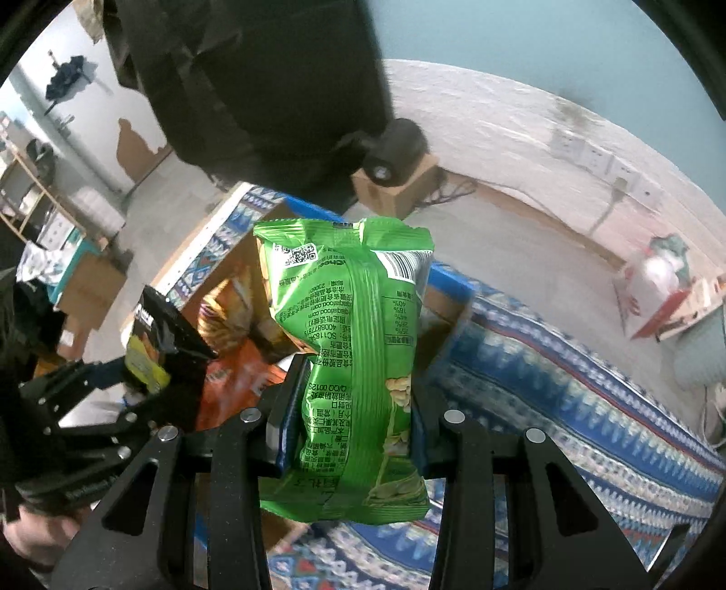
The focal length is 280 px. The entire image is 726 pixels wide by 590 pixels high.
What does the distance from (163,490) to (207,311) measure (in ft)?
0.58

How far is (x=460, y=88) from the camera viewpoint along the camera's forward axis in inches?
21.58

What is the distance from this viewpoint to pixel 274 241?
0.333 ft

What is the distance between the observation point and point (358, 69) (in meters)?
0.57

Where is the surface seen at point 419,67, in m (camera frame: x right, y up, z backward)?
(0.184, 0.616, -0.564)

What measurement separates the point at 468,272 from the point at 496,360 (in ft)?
1.66

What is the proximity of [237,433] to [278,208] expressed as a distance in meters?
0.26

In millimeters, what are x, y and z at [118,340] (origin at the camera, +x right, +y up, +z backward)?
(-1058, -212, -933)

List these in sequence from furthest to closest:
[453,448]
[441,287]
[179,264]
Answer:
[179,264], [441,287], [453,448]

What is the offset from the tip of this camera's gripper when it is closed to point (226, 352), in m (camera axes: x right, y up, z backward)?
(-0.107, -0.014, -0.088)

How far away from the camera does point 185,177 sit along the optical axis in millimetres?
1402

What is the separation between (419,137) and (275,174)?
18.13 inches

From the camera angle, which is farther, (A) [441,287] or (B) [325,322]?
(A) [441,287]

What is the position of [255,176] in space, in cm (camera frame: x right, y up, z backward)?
(-23.9, 29.0, -62.5)

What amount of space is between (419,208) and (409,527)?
825 mm

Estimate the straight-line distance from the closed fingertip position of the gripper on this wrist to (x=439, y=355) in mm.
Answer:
71

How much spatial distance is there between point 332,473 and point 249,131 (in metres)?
0.62

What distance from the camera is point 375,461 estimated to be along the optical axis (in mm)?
78

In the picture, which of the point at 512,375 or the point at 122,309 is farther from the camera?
the point at 122,309

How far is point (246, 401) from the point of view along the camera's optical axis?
0.673 feet

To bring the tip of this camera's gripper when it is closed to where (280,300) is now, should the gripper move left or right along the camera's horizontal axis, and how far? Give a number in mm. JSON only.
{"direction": "left", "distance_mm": 26}

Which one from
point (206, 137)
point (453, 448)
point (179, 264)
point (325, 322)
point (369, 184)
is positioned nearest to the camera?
point (453, 448)

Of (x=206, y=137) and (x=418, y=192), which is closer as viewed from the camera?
(x=206, y=137)

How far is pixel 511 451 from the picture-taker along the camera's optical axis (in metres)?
0.06

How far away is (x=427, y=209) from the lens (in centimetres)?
82.8

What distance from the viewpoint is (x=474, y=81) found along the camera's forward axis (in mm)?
505

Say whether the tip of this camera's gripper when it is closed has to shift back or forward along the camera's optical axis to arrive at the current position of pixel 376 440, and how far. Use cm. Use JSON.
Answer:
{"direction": "back", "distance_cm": 5.1}
